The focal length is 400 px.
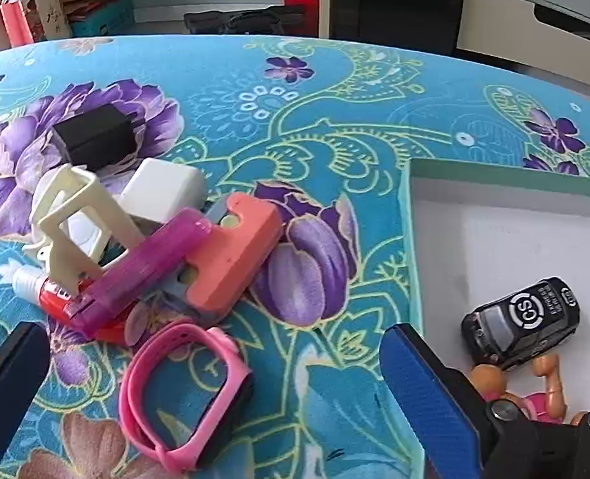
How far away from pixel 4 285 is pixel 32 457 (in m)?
0.100

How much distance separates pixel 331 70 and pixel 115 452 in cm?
31.1

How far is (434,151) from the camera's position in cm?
25.8

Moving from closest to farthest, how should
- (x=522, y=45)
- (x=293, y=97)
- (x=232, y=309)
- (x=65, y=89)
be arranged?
(x=232, y=309) → (x=293, y=97) → (x=65, y=89) → (x=522, y=45)

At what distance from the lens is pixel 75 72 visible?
0.329 meters

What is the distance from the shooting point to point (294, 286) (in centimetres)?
19.2

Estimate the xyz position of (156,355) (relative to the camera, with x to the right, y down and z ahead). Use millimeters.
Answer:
(-57, 51, 156)

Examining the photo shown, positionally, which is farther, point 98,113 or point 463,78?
point 463,78

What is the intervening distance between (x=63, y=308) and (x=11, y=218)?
11.4 cm

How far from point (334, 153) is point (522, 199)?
0.129 metres

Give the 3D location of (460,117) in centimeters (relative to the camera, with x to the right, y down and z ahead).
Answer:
(13.5, -9.1, 28.2)

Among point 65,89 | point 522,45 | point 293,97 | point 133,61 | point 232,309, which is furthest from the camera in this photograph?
point 522,45

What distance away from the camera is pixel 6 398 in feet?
0.226

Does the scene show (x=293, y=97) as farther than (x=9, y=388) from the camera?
Yes

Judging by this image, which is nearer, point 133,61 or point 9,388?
point 9,388

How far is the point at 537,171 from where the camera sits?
208 mm

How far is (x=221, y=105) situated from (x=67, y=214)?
171 millimetres

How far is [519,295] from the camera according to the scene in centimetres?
15.4

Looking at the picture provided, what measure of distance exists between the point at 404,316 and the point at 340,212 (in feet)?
0.233

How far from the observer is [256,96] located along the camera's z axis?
28.8 cm

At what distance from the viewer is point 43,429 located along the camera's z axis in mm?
130

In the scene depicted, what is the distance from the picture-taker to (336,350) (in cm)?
17.0

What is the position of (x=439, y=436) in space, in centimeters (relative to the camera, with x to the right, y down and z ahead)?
(3.6, 4.5, 8.0)
